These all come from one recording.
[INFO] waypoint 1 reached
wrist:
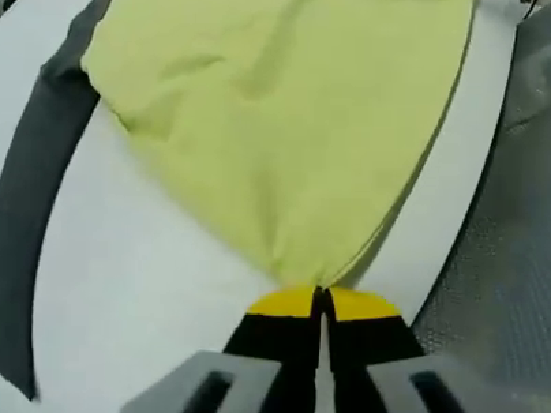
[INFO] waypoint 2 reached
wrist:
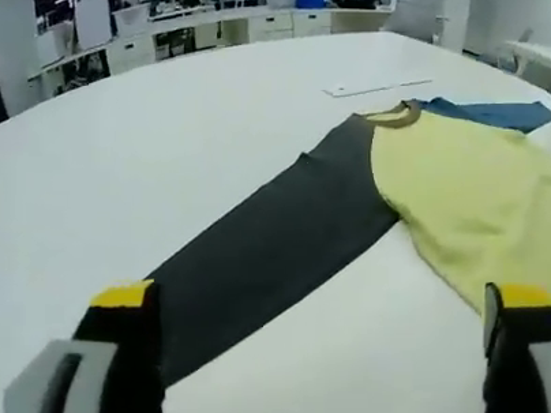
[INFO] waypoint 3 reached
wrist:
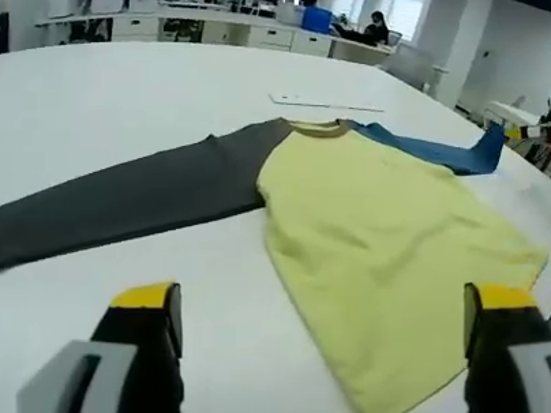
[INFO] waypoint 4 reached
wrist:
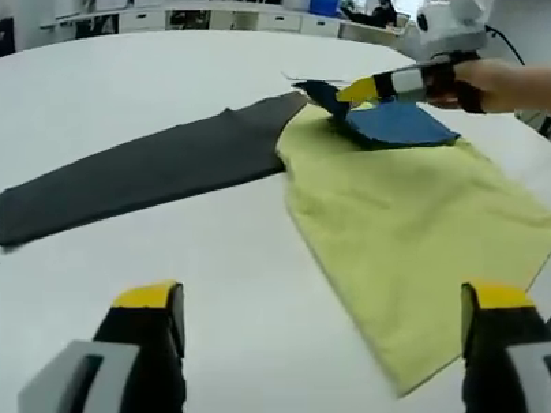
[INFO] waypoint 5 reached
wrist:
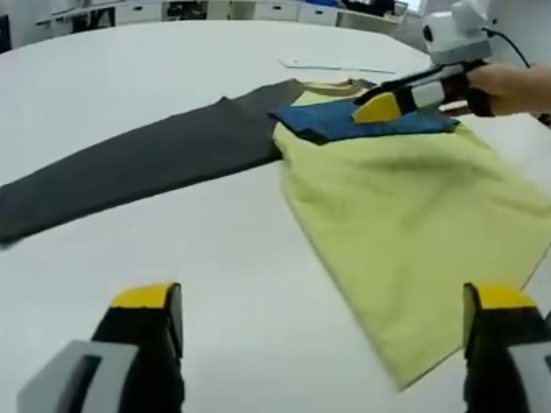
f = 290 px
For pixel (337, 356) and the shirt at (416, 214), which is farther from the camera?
In terms of distance to the camera, between pixel (337, 356) and the shirt at (416, 214) the larger belongs to the shirt at (416, 214).

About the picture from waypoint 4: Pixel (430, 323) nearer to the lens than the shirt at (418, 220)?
yes

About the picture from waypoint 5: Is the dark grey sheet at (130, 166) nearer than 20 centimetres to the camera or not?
no

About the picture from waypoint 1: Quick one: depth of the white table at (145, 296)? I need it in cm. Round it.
The depth of the white table at (145, 296) is 16 centimetres.

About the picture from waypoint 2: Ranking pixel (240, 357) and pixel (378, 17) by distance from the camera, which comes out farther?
Seen from the camera, of pixel (240, 357) and pixel (378, 17) the further one is pixel (378, 17).

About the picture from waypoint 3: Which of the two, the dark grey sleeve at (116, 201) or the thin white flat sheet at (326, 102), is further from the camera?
Between the dark grey sleeve at (116, 201) and the thin white flat sheet at (326, 102), the greater distance from the camera belongs to the thin white flat sheet.

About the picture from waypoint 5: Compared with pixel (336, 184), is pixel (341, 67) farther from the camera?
yes

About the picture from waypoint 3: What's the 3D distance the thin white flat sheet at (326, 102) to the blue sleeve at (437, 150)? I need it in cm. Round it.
The vector from the thin white flat sheet at (326, 102) to the blue sleeve at (437, 150) has a length of 26 centimetres.

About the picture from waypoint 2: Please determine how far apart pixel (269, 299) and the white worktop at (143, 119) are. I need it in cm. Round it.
The distance from pixel (269, 299) to the white worktop at (143, 119) is 44 centimetres.

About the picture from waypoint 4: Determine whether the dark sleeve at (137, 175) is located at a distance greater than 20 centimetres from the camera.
yes

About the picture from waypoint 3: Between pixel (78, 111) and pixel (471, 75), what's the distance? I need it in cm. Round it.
distance from pixel (78, 111) to pixel (471, 75) is roughly 536 centimetres

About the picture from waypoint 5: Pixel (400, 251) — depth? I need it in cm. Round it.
The depth of pixel (400, 251) is 22 centimetres.

